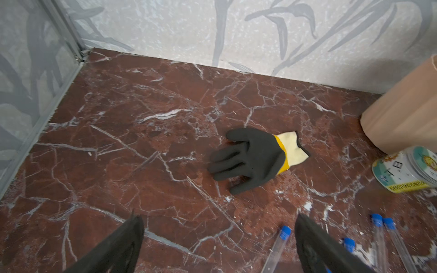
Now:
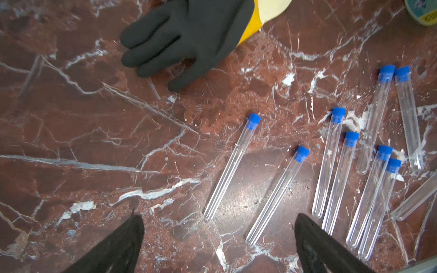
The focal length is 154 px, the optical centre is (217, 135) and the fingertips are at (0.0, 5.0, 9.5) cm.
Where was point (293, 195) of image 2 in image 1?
out of view
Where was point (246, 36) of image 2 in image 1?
[281, 171]
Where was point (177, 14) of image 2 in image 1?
[244, 151]
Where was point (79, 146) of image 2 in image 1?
[154, 217]
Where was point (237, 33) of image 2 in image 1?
[276, 169]
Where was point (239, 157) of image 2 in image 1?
[273, 263]
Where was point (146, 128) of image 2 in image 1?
[206, 216]
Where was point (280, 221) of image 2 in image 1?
out of view
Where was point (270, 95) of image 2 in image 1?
[296, 214]
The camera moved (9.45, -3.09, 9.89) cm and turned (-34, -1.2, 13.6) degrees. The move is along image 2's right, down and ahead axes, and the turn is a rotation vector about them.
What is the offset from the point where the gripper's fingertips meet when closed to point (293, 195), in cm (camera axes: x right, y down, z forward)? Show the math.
Same point in image 1: out of view, so can't triangulate
Estimated depth ≈ 23.7 cm
Right of the camera ≈ 11.7 cm
Down from the camera ≈ 8.7 cm
Offset = (right, down, depth) − fingertips = (11.7, 8.7, 23.7) − (0.0, 5.0, 9.5) = (11.7, 3.7, 14.2) cm
Between the fingers? no
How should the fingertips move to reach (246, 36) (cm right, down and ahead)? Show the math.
Same point in image 1: (281, 171)
Lens distortion: small
Without the rotation = (281, 171) rotated by (34, 1.2, -13.6) degrees = (285, 58)
Parallax in x = 285 − 246 = 39 px
Pixels from centre = 285 − 217 = 68 px
Depth = (focal length × move right − pixels from centre × move ahead) ÷ parallax = (154 × 9.45 − 68 × 9.89) ÷ 39 = (1455.3 − 672.52) ÷ 39 = 782.78 ÷ 39 = 20.1 cm
Right of the camera ≈ 3.8 cm
Down from the camera ≈ -12.2 cm
Offset = (right, down, depth) − fingertips = (3.8, -12.2, 20.1) − (0.0, 5.0, 9.5) = (3.8, -17.2, 10.6) cm
Between the fingers? no
